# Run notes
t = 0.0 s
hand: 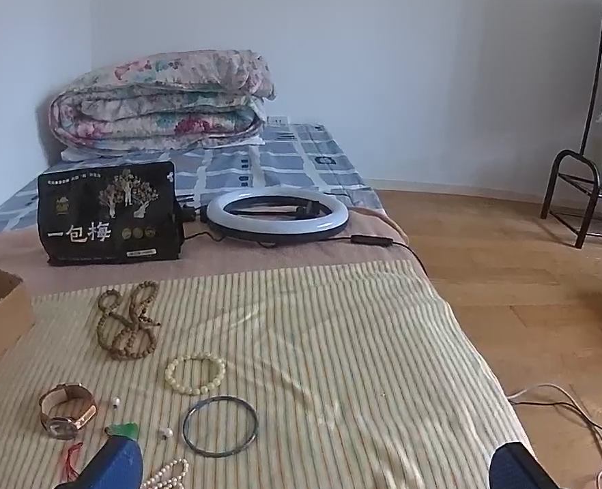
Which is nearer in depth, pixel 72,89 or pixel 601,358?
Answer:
Pixel 601,358.
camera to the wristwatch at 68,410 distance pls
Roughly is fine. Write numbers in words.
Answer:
Thirty-five centimetres.
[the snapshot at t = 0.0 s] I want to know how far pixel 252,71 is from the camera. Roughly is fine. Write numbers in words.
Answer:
One hundred twenty-three centimetres.
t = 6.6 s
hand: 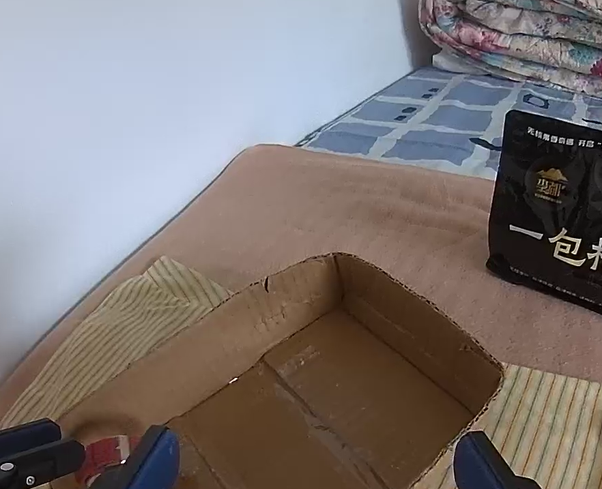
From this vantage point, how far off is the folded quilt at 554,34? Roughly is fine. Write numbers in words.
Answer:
Seventy-seven centimetres.
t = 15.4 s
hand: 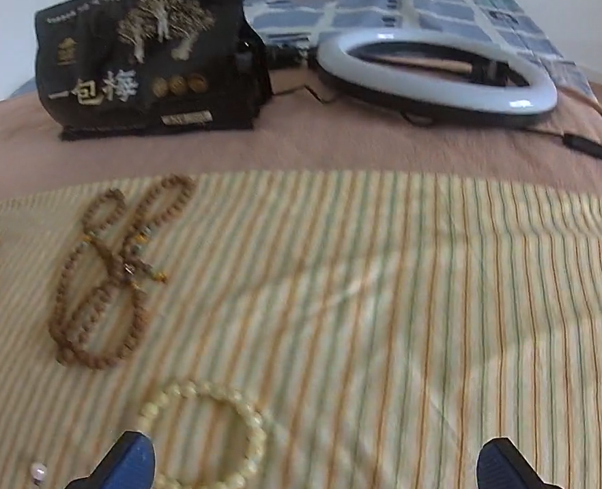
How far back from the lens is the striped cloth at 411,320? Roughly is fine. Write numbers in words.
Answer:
Twenty centimetres.
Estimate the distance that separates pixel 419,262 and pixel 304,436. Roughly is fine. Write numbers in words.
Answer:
Eleven centimetres.
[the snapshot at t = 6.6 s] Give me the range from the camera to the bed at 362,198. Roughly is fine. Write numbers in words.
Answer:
Forty-nine centimetres.
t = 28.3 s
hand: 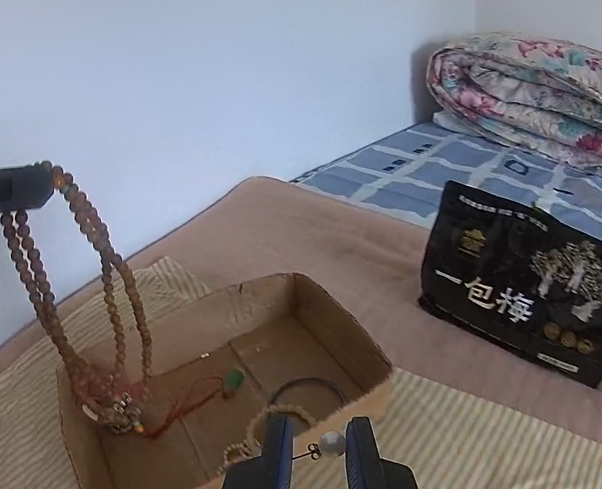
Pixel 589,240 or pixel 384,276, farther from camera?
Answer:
Pixel 384,276.
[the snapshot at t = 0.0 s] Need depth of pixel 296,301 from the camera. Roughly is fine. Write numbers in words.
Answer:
Fifty-two centimetres.
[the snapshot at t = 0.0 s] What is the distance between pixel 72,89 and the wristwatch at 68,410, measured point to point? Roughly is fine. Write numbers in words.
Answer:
One hundred fifteen centimetres.
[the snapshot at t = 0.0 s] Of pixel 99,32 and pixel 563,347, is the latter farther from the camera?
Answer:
Nope.
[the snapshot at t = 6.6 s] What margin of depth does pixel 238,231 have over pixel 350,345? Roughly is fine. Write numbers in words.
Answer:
Seventeen centimetres.
